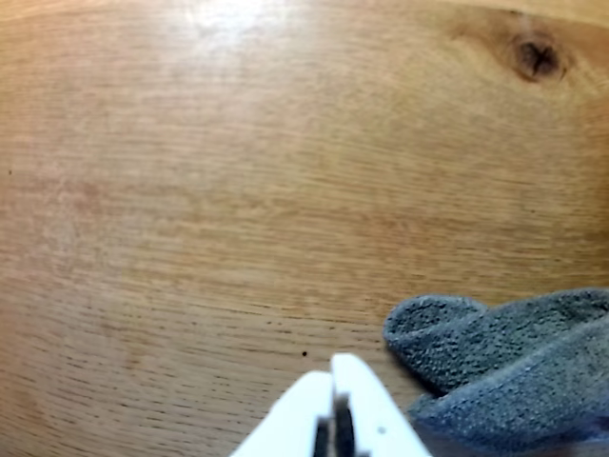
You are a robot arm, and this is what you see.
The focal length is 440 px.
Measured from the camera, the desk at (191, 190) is 117 mm away.
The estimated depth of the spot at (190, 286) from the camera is 110 mm.
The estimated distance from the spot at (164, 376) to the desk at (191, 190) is 51 mm.
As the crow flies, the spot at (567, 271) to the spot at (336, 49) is 100 mm.
